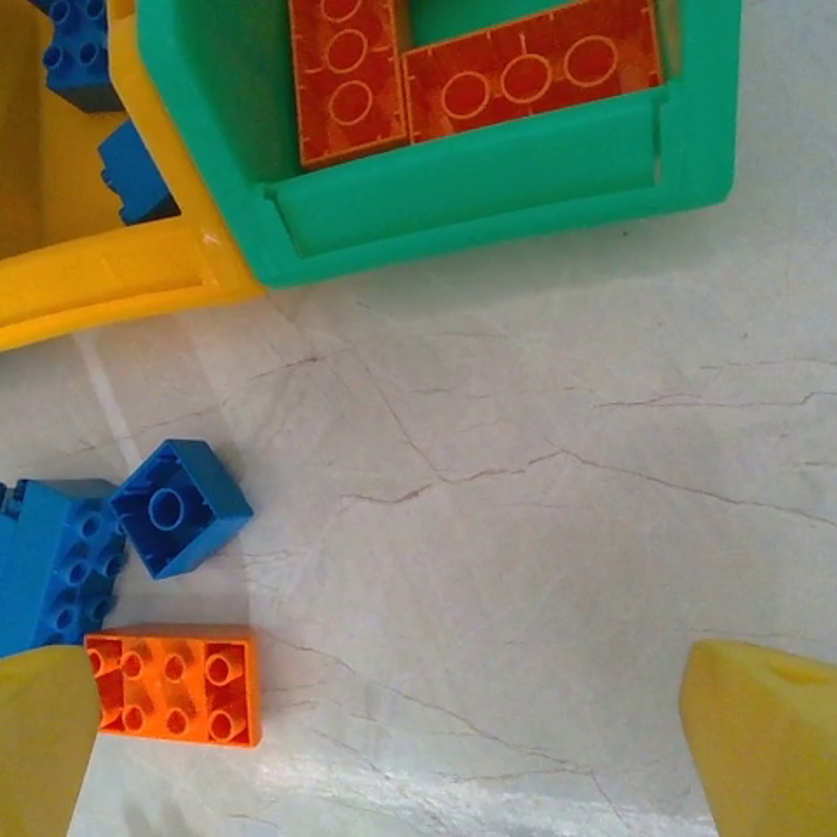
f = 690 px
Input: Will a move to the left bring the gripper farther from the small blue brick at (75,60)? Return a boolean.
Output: false
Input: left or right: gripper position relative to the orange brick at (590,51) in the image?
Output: left
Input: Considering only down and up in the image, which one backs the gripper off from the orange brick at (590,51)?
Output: down
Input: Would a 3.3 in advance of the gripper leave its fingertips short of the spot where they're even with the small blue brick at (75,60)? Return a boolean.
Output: true
